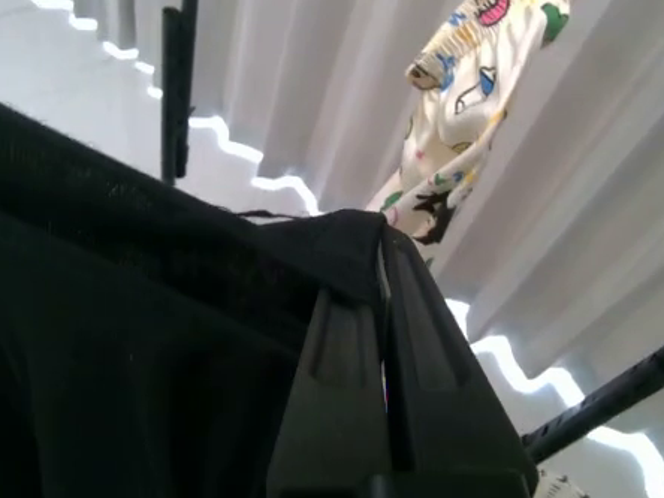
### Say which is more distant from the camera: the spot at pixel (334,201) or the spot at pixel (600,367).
Probably the spot at pixel (334,201).

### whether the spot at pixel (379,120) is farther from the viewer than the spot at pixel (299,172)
nope

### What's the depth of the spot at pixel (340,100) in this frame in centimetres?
Roughly 133 cm.

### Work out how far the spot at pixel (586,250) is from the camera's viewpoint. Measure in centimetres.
Roughly 112 cm.

